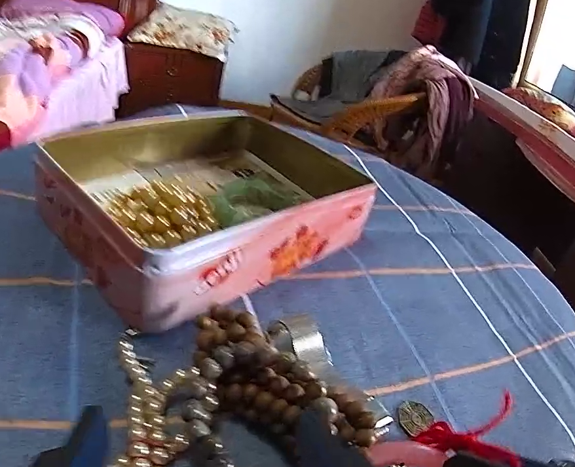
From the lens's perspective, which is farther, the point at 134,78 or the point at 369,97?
the point at 134,78

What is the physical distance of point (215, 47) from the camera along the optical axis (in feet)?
6.359

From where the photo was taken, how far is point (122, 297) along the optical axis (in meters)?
0.176

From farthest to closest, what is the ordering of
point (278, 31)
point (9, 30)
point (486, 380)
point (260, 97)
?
point (260, 97) → point (278, 31) → point (9, 30) → point (486, 380)

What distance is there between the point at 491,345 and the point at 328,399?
166 millimetres

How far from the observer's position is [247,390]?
0.495ft

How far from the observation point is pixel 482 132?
4.908 feet

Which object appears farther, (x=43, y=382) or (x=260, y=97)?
(x=260, y=97)

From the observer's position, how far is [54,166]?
0.649 feet

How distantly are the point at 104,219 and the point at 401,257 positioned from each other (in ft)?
0.725

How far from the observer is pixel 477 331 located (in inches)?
10.19

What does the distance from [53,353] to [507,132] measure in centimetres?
161.3

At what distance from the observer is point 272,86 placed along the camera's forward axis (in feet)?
8.237

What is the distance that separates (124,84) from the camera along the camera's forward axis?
1887 mm

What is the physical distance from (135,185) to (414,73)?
1101 millimetres

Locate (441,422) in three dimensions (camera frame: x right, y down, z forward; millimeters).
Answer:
(78, 84, 168)

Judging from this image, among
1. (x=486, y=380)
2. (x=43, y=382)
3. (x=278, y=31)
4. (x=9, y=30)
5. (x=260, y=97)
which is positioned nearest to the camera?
(x=43, y=382)

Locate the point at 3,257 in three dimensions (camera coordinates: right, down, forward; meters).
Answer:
(-0.158, 0.007, 0.186)

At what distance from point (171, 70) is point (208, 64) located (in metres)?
0.194

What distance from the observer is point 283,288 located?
0.237 metres

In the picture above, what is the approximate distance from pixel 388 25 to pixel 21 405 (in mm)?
2833

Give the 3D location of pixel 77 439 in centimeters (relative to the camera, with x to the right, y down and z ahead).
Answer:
(-4.9, 4.8, 7.7)

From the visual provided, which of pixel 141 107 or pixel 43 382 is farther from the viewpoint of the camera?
pixel 141 107
